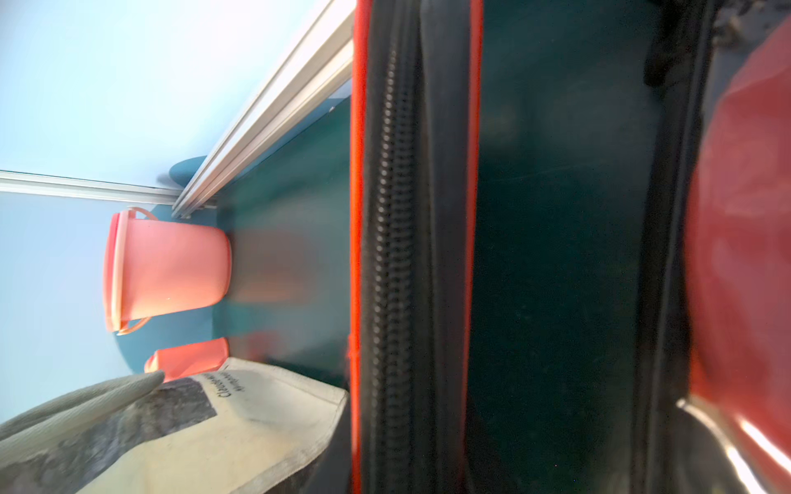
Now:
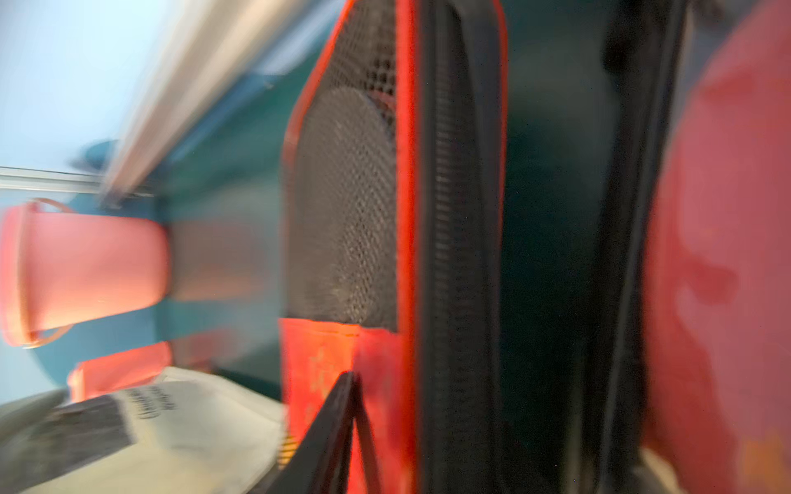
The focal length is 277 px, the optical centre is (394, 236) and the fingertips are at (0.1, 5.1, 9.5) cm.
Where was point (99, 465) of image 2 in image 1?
[191, 430]
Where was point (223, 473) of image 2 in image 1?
[291, 444]
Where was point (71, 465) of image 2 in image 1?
[171, 429]
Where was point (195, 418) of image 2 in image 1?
[262, 399]
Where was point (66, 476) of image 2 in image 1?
[168, 436]
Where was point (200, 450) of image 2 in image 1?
[270, 424]
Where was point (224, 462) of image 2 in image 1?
[291, 435]
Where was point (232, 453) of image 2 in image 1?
[297, 429]
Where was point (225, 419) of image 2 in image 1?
[287, 401]
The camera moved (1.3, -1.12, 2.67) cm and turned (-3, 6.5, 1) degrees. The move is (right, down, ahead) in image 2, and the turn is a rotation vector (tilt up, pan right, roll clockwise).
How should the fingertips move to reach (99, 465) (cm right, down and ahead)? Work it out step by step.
Match in image 1: (191, 430)
Lens distortion: small
With the camera's turn undone = (191, 430) rotated by (3, -6.5, -1) degrees = (151, 430)
Parallax in x = 151 - 99 = 52 px
Pixels from centre = 151 - 394 = -243 px
Depth = (focal length × move right - pixels from centre × move ahead) / parallax = (277 × 1.3 - (-243) × 2.67) / 52 = (360.1 - (-648.81)) / 52 = 1008.91 / 52 = 19.4 cm
Right of the camera ≈ -20.7 cm
Down from the camera ≈ 15.0 cm
From the fingertips = (right, down, depth) - fingertips = (-20.7, 15.0, 19.4) - (0.1, 5.1, 9.5) = (-20.8, 9.9, 9.9) cm
Between the fingers? no
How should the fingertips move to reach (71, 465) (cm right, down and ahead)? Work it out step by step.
Match in image 1: (171, 429)
Lens distortion: small
With the camera's turn undone = (171, 429) rotated by (3, -6.5, -1) degrees = (127, 431)
Parallax in x = 127 - 71 = 56 px
Pixels from centre = 127 - 394 = -267 px
Depth = (focal length × move right - pixels from centre × move ahead) / parallax = (277 × 1.3 - (-267) × 2.67) / 56 = (360.1 - (-712.89)) / 56 = 1072.99 / 56 = 19.2 cm
Right of the camera ≈ -22.3 cm
Down from the camera ≈ 14.8 cm
From the fingertips = (right, down, depth) - fingertips = (-22.3, 14.8, 19.2) - (0.1, 5.1, 9.5) = (-22.4, 9.7, 9.7) cm
Between the fingers? no
